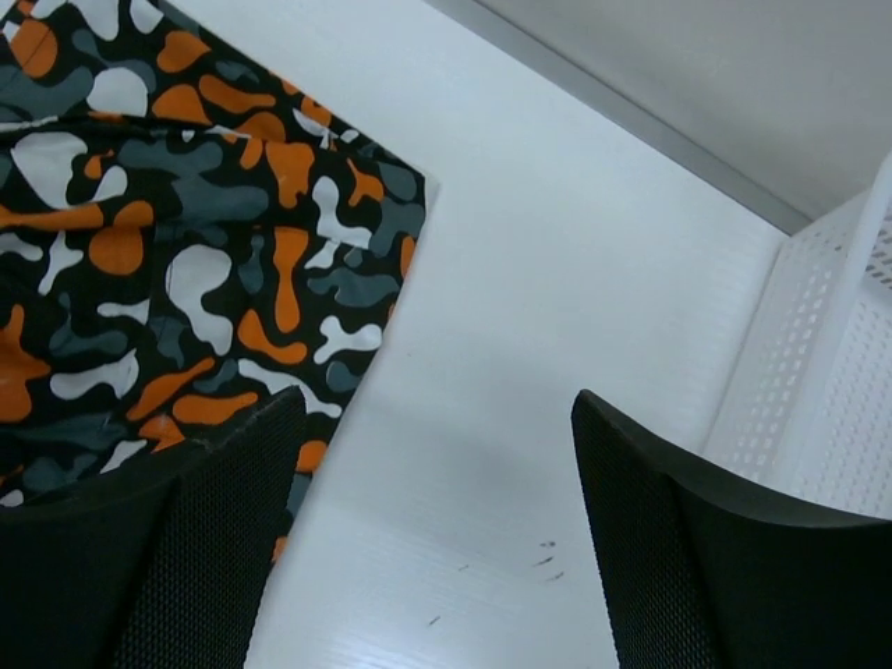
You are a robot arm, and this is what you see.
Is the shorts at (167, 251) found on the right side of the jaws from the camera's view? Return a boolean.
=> False
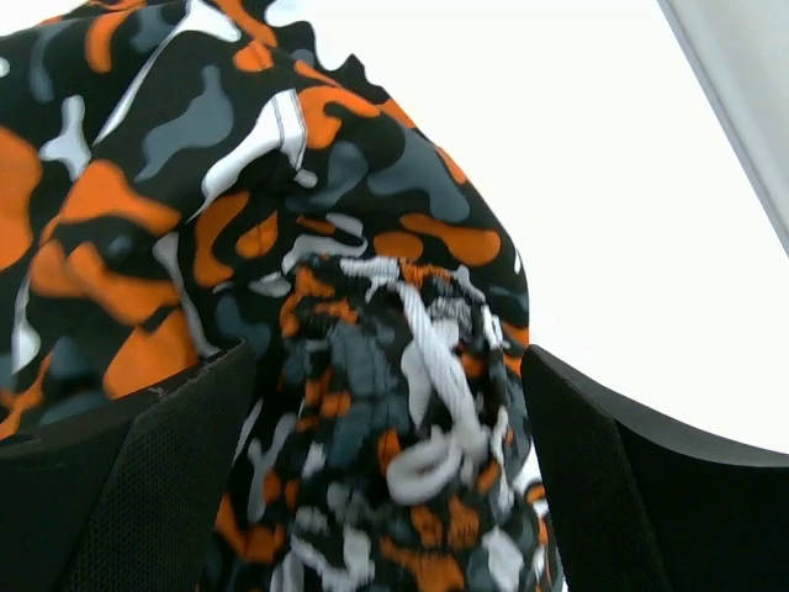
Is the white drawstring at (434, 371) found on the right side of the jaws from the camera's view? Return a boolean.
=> True
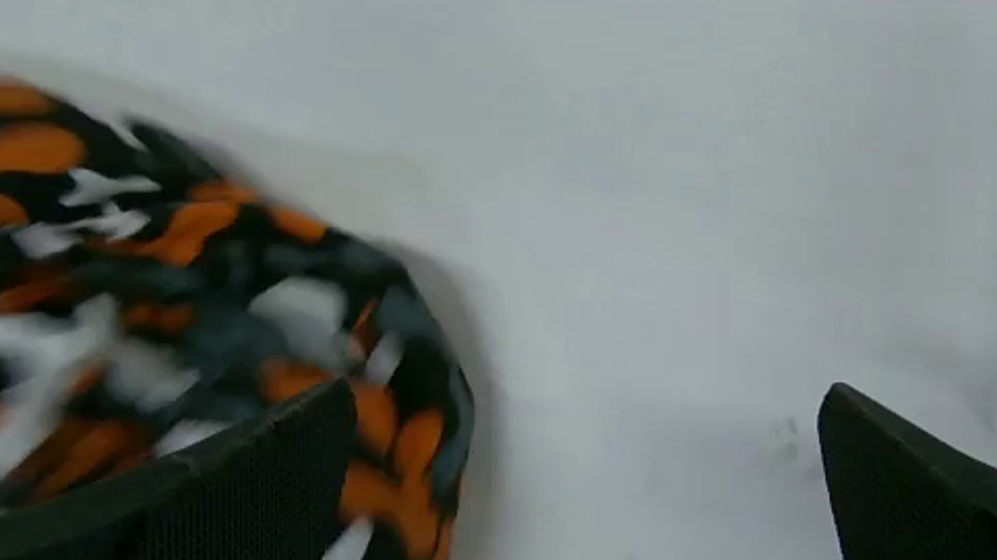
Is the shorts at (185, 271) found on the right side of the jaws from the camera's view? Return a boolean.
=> False
